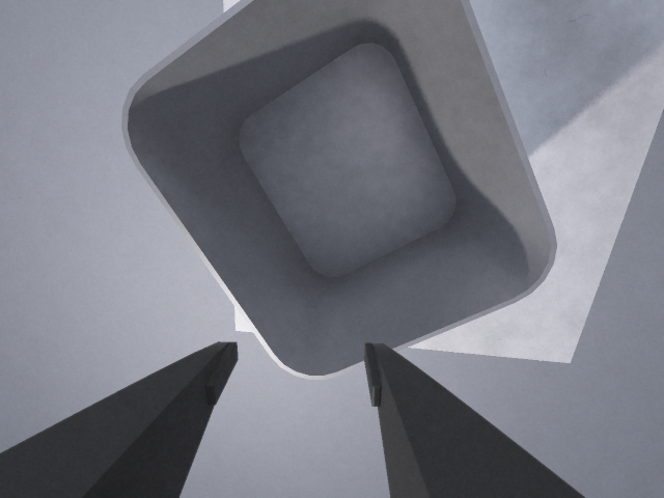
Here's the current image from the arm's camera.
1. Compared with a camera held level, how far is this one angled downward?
roughly 72°
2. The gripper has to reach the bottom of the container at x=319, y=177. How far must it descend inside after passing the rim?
roughly 9.8 inches
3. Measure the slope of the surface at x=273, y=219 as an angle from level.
roughly 90°
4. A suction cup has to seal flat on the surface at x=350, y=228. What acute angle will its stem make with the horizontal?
roughly 90°
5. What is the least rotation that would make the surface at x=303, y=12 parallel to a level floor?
roughly 90°
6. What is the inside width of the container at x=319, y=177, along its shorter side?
roughly 10.4 inches
